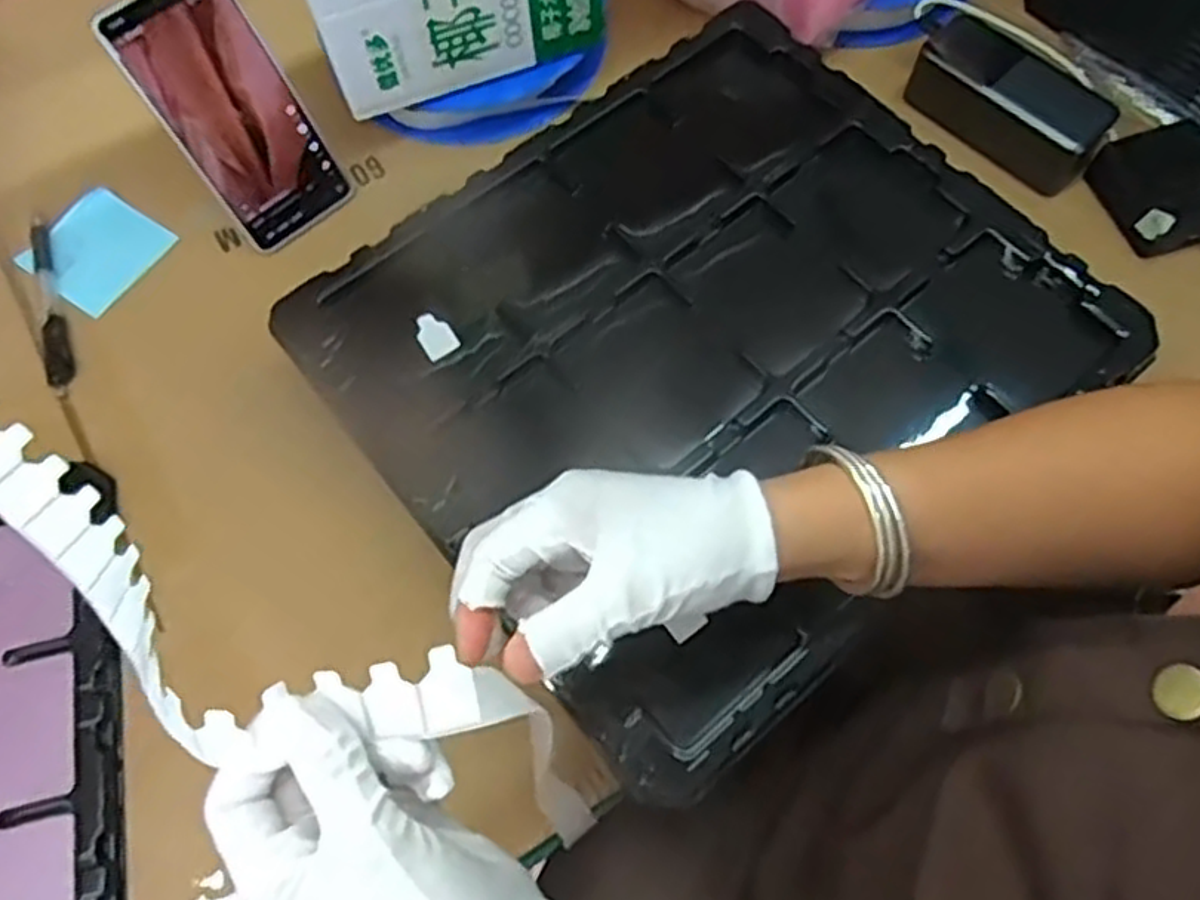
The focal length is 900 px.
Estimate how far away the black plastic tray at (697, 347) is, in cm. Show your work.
Edges: (573, 722), (1123, 290)
Actual size parallel to the image plane: about 40.2 cm
Size in the image = sqrt((1123 - 573)^2 + (722 - 290)^2) = 699 px
Depth = focal length * actual size / size in the image = 900 * 40.2 / 699 = 51.8 cm
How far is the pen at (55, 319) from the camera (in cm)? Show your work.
Edges: (32, 224), (65, 394)
Actual size parallel to the image plane: about 11.4 cm
Size in the image = sqrt((65 - 32)^2 + (394 - 224)^2) = 173 px
Depth = focal length * actual size / size in the image = 900 * 11.4 / 173 = 59.3 cm
